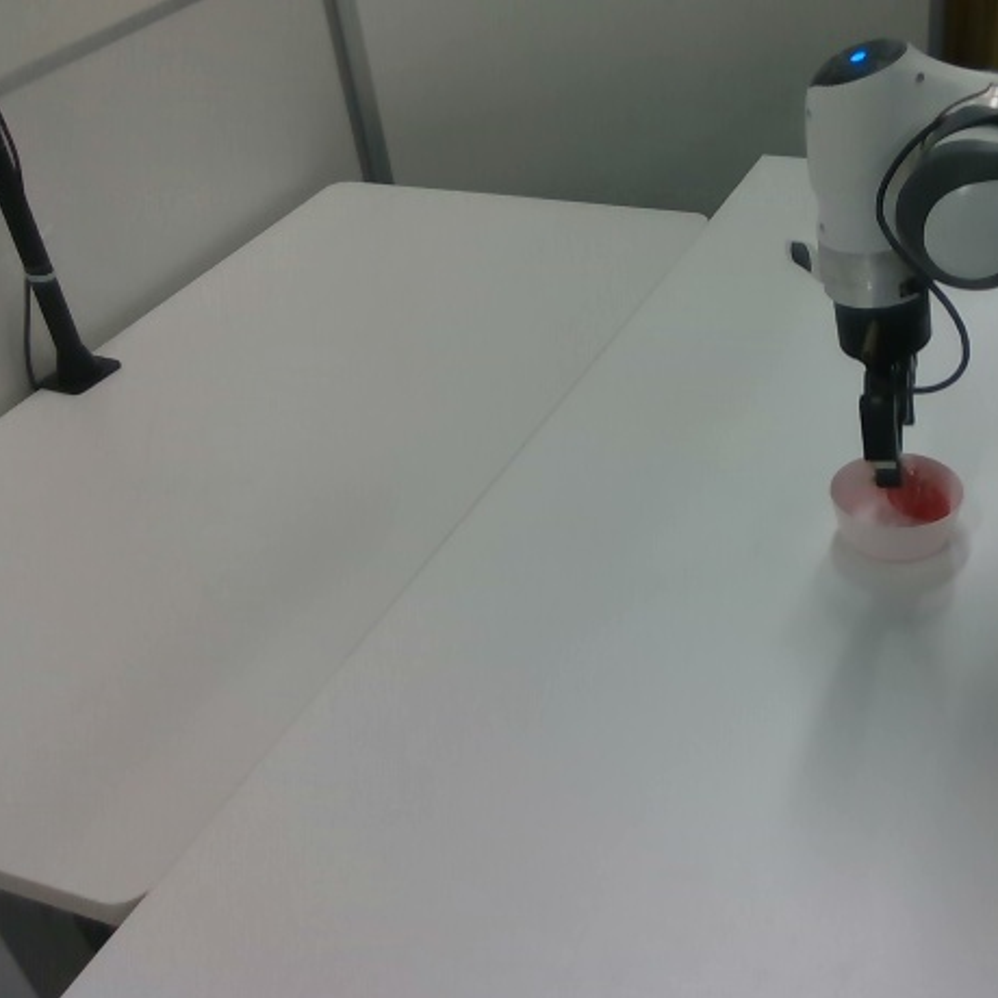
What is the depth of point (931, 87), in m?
0.90
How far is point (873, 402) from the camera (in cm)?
102.1
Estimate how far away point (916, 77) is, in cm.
89.8
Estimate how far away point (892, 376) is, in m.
1.04
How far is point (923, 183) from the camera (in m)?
0.85
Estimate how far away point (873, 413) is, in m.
1.02
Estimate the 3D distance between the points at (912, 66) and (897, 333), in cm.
20.1
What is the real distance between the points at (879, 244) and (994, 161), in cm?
14.7
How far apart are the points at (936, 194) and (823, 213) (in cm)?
14.7
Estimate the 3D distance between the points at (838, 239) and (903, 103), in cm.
10.9
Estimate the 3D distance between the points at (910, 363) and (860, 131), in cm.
22.8
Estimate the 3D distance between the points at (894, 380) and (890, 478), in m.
0.09
